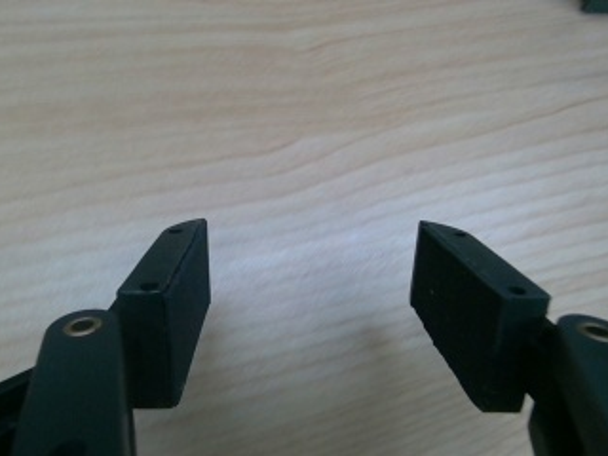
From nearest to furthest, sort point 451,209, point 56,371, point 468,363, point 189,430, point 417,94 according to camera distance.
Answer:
point 56,371 → point 468,363 → point 189,430 → point 451,209 → point 417,94

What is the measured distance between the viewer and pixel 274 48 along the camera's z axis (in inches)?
6.90

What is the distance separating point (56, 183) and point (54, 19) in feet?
0.29

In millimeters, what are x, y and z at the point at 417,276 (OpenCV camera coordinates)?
(27, 12, 102)

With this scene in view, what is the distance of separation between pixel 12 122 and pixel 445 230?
15.0cm

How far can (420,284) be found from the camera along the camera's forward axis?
0.10 meters

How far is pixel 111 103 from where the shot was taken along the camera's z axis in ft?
0.49

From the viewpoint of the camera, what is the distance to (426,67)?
0.18 m

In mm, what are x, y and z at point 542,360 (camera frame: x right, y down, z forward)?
(39, 22, 70)

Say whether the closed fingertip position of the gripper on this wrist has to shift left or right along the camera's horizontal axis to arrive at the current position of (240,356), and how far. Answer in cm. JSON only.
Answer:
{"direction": "left", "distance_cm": 1.8}

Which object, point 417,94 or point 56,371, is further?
point 417,94

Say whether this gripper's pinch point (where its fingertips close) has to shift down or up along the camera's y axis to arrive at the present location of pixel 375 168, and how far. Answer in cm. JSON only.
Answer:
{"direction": "up", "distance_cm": 2.9}

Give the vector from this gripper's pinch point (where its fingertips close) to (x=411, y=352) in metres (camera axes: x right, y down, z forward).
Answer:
(0.030, 0.028, 0.007)

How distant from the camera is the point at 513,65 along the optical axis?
0.19m

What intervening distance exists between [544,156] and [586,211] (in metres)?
0.03

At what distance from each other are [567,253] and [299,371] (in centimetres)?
9.9

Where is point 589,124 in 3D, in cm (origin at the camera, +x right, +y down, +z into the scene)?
(11.5, -4.2, 17.5)

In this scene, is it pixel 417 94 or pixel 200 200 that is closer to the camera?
pixel 200 200

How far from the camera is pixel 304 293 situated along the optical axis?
125mm

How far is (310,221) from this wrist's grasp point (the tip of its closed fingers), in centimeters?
2.5

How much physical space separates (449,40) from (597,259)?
0.362 feet

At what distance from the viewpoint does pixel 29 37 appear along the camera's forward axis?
6.39 inches

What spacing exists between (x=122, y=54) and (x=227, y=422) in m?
0.15

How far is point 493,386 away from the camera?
7.6 centimetres

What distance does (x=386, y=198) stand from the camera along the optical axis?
146 millimetres

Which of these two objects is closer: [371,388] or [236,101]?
[371,388]

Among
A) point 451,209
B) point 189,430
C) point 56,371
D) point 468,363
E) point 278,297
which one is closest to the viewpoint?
point 56,371
